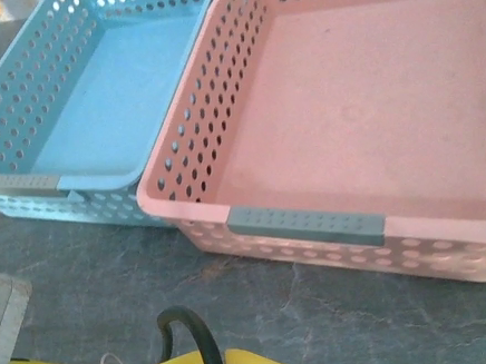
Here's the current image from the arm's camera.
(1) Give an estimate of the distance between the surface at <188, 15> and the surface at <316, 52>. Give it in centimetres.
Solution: 17.2 cm
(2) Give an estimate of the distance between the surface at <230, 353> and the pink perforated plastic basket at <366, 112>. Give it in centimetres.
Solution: 29.4 cm
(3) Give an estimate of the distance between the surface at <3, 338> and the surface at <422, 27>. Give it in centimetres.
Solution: 38.3 cm
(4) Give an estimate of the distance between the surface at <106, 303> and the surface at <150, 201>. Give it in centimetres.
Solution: 11.7 cm
